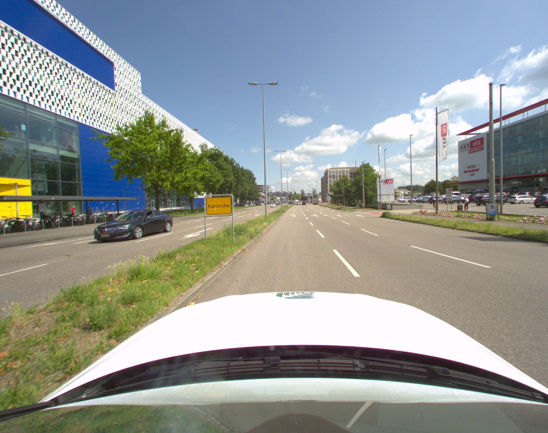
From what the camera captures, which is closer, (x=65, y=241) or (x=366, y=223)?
(x=65, y=241)

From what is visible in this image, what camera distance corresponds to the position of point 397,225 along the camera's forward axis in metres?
15.5

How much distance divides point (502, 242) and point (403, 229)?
5.05 m

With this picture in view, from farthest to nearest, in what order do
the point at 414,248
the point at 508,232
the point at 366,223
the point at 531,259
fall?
the point at 366,223
the point at 508,232
the point at 414,248
the point at 531,259

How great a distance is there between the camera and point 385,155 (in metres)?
53.4

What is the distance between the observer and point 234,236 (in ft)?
27.0

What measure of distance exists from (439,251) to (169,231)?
14.0 meters

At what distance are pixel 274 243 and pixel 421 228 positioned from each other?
1019 centimetres

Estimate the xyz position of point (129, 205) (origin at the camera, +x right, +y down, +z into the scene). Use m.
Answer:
(-30.68, -2.39, 52.64)

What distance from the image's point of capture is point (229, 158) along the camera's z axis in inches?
2312

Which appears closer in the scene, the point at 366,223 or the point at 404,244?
the point at 404,244

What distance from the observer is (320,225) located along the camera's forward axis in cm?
1622

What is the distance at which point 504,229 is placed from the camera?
10353 millimetres

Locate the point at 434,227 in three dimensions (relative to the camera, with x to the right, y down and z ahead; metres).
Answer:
(10.03, 0.67, 13.75)

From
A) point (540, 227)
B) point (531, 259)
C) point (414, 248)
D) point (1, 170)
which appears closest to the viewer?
point (531, 259)

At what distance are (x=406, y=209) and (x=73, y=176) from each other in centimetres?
6856

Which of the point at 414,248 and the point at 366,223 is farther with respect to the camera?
the point at 366,223

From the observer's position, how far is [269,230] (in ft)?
43.9

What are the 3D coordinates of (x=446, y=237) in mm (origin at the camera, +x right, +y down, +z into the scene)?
(7562, 907, 9617)

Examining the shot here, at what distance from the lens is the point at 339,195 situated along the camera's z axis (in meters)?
75.9

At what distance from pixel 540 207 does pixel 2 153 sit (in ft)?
170

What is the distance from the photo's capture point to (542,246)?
724cm

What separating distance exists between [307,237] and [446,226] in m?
10.2
